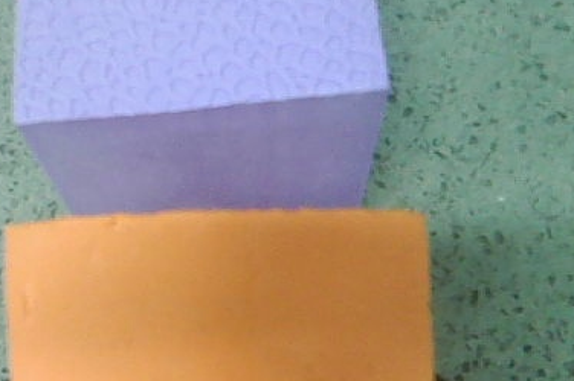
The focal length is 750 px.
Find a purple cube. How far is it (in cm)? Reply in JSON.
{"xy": [202, 69], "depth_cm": 12.0}
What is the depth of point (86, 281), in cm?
9.5
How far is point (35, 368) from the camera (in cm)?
9.5
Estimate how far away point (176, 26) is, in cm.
12.4
